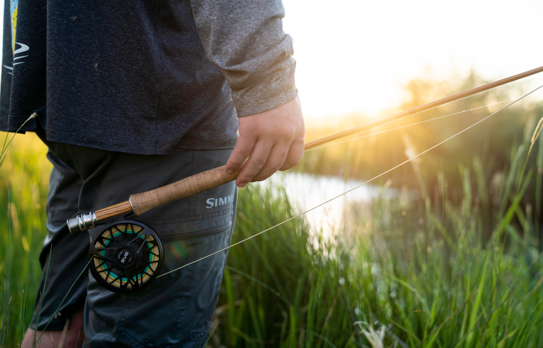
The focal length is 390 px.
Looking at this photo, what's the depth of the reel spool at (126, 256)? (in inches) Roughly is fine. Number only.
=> 19
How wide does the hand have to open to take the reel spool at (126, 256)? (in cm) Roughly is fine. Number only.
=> 9
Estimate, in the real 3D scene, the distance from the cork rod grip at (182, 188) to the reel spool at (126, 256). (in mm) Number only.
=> 107
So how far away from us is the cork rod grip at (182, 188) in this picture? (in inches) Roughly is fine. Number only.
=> 19
